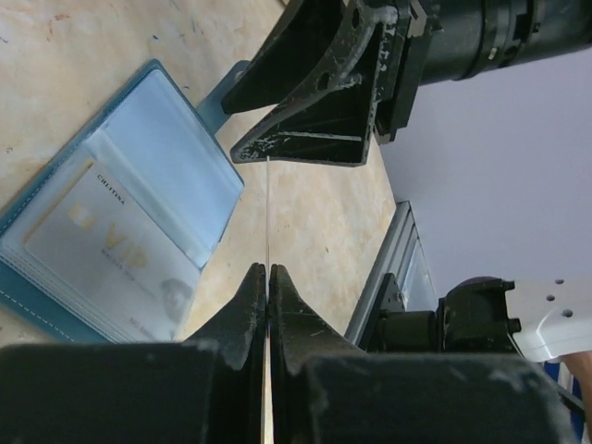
Input: For this image, determine the depth of the point at (542, 232).
Output: The distance between the camera and the point at (542, 232) comes out to 67.7 cm.
Input: the depth at the point at (186, 70)?
Output: The point at (186, 70) appears at a camera distance of 25.9 cm.
Input: What's the distance from my viewpoint to the point at (12, 314)?
Output: From the lens, the point at (12, 314) is about 14.7 cm away.
Input: how far is it the point at (137, 417) to the point at (542, 232)
Output: The point at (137, 417) and the point at (542, 232) sit about 76.9 cm from each other.
Input: Need depth of the point at (387, 230) from the camera.
Output: Along the camera's viewing axis, the point at (387, 230) is 62.4 cm out.
Input: Find the distance between the point at (186, 70) and the point at (262, 102).
Output: The point at (186, 70) and the point at (262, 102) are 5.8 cm apart.
Input: Give me the range from the camera to the point at (262, 102).
Output: The depth of the point at (262, 102) is 24.9 cm.
Input: I need the depth offset of the point at (565, 160) relative to the point at (137, 417), please.
Output: Behind the point at (137, 417), at a greater camera distance, sits the point at (565, 160), by 58.8 cm.
